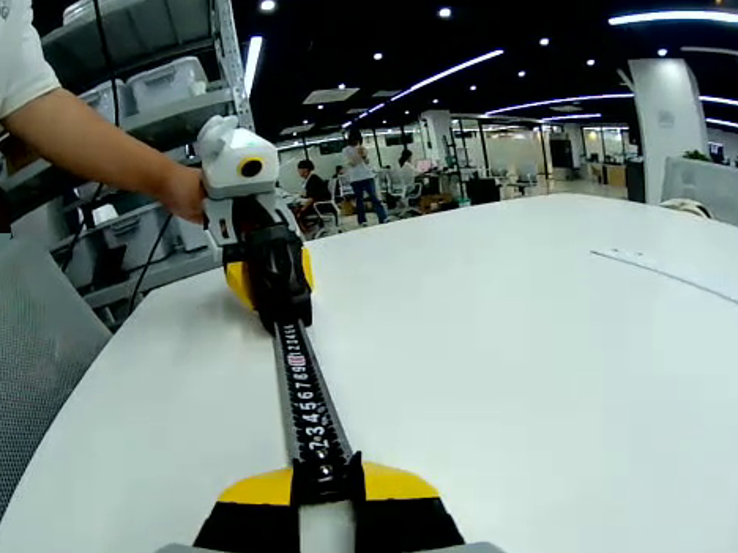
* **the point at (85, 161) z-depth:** 27.0cm
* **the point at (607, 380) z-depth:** 14.4cm
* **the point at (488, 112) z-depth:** 556.6cm
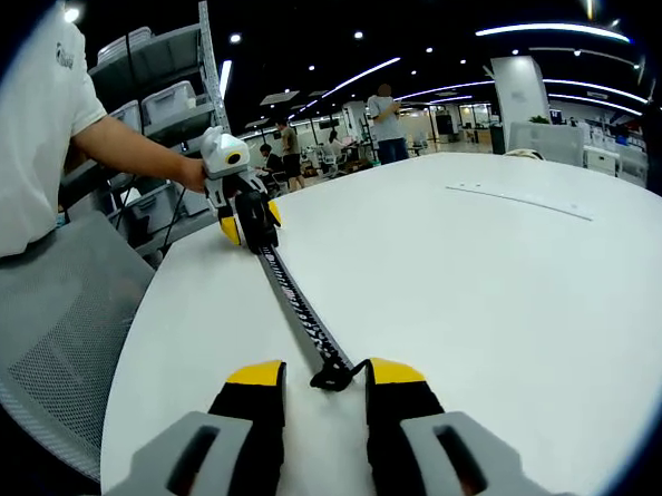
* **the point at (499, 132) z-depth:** 361.1cm
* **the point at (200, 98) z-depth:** 164.9cm
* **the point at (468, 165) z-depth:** 59.7cm
